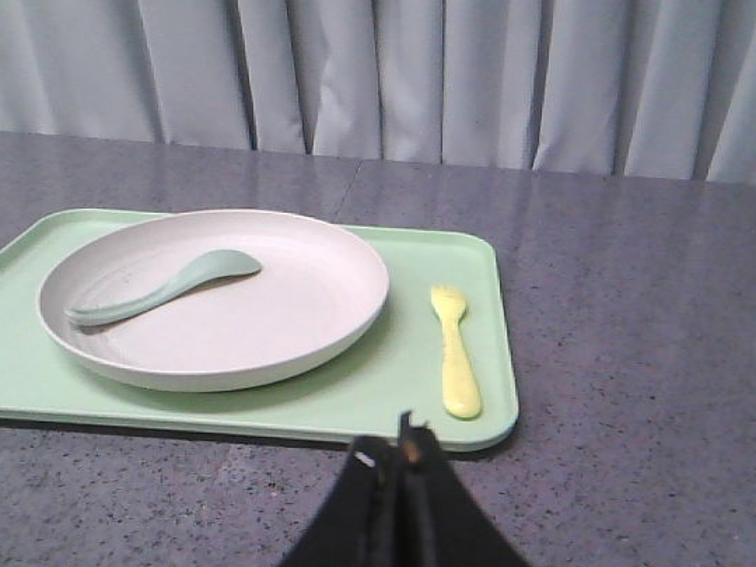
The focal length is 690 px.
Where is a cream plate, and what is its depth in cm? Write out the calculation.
Pixel: (269, 326)
Edges: (38, 301), (384, 301)
Span in pixels = 384 - 38 = 346 px
True span ~ 21.6 cm
Distance from the camera = focal length * true span / span in pixels = 690 * 21.6 / 346 = 43.1 cm
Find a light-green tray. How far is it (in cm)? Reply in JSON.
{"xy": [2, 368], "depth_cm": 41.8}
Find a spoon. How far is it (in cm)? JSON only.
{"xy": [220, 263], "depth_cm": 50.8}
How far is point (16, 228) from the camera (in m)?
0.604
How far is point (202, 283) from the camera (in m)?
0.506
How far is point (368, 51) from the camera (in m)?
0.756
